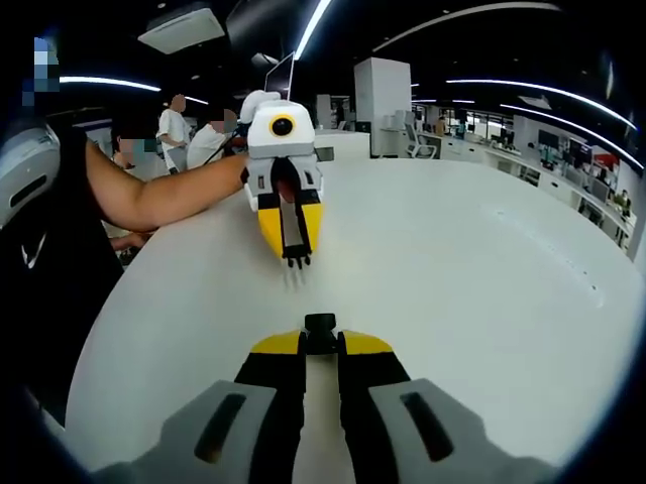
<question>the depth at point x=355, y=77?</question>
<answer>4215 mm</answer>
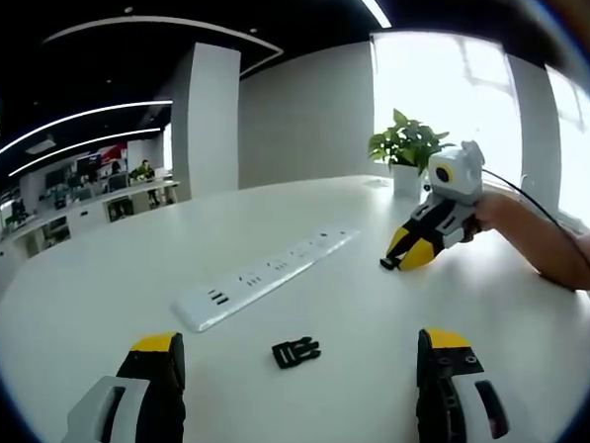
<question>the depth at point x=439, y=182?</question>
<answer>237 mm</answer>
